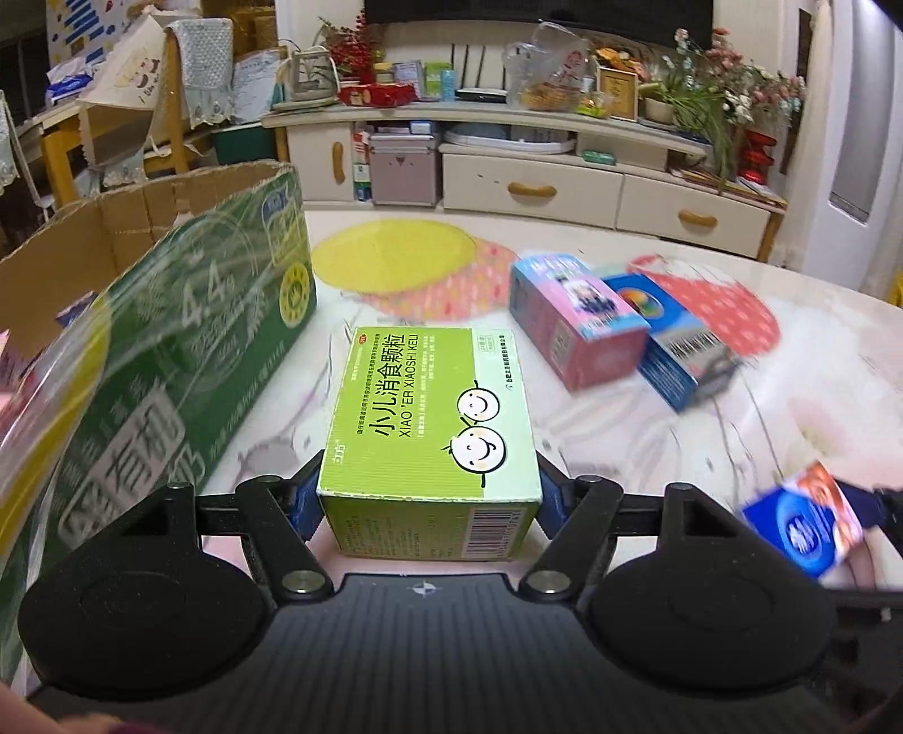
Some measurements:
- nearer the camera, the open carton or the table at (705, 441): open carton
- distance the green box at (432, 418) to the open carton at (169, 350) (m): 0.098
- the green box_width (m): 0.059
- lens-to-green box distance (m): 0.124
